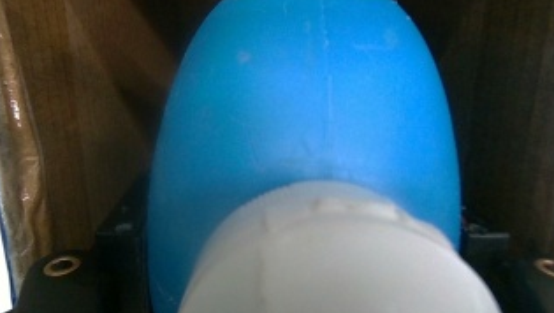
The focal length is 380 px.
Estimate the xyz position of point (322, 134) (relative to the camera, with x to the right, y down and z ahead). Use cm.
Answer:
(0.9, -0.4, 7.9)

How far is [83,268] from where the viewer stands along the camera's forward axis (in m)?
0.074

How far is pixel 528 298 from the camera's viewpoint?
0.243 ft

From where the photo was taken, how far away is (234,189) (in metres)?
0.078

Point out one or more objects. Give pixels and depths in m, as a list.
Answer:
- blue bottle (312, 106): 0.079 m

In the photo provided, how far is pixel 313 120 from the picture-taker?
7.9 centimetres

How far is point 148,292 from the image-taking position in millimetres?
86

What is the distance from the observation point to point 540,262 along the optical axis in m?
0.081

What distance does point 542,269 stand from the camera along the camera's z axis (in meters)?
0.080

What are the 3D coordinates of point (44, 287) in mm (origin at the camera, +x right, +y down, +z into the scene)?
(-44, 25, 68)

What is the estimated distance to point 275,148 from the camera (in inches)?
3.07
